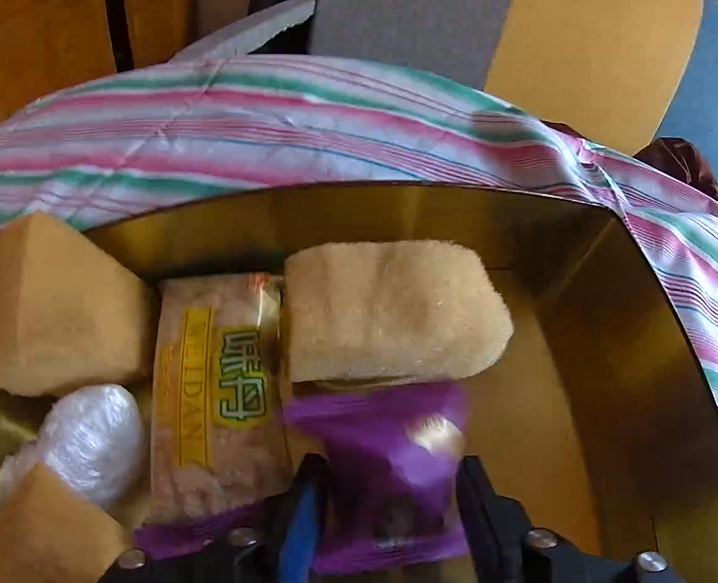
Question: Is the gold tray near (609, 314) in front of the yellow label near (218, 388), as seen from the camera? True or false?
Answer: false

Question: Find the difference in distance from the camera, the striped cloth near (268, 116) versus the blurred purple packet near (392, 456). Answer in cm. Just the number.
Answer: 16.8

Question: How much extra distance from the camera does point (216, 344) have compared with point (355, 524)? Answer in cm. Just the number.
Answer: 3.9

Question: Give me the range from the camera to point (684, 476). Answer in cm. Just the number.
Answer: 10.0

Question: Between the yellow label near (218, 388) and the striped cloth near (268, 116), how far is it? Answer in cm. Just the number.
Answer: 21.9

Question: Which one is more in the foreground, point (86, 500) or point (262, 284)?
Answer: point (86, 500)

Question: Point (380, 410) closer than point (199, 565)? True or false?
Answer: false

